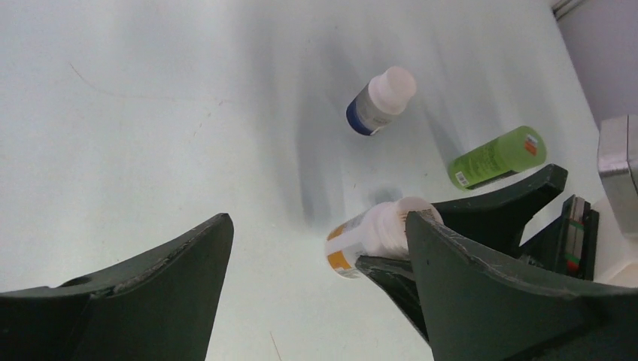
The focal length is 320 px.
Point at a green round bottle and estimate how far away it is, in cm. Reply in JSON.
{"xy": [510, 154], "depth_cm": 36.6}
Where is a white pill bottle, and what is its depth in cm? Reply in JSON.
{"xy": [371, 236], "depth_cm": 22.5}
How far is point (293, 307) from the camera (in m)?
0.31
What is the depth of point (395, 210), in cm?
21.6
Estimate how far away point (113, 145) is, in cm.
29.4
